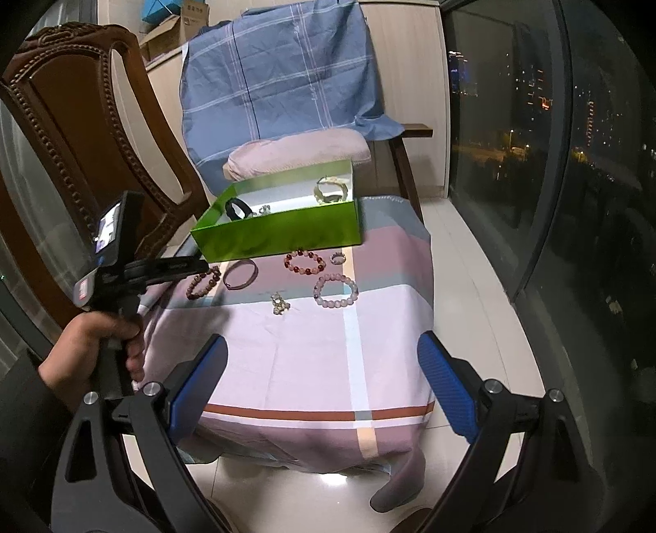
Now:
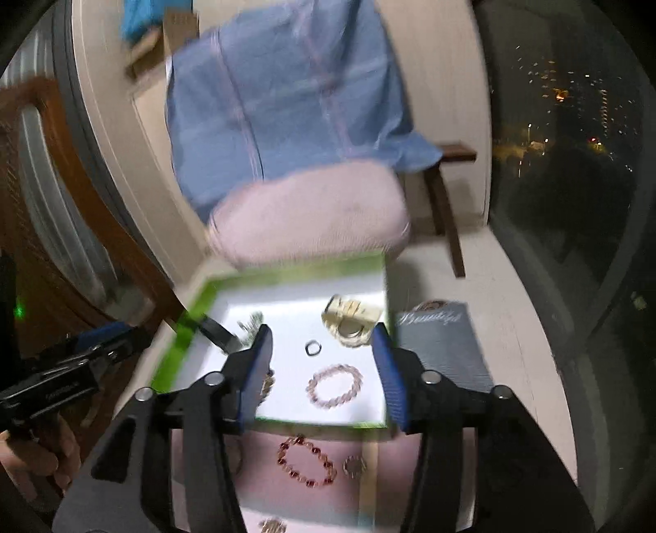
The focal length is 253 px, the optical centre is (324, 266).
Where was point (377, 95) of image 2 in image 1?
[356, 85]
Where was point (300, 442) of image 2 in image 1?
[300, 253]
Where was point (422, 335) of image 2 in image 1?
[377, 203]
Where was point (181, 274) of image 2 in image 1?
hidden
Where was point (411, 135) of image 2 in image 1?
[381, 117]
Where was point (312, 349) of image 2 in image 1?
hidden
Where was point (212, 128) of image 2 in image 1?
[219, 103]
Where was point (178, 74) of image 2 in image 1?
[192, 57]
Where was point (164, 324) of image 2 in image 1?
[193, 218]
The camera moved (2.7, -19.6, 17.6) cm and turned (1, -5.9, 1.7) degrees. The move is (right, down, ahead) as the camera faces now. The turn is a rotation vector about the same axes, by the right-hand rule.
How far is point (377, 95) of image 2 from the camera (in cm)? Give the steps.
In image 1: (356, 85)
Lens distortion: too large to triangulate
Depth by eye ≈ 71.9 cm
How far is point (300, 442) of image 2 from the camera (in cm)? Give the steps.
In image 1: (300, 253)
Lens distortion: too large to triangulate
Depth by eye ≈ 21.4 cm
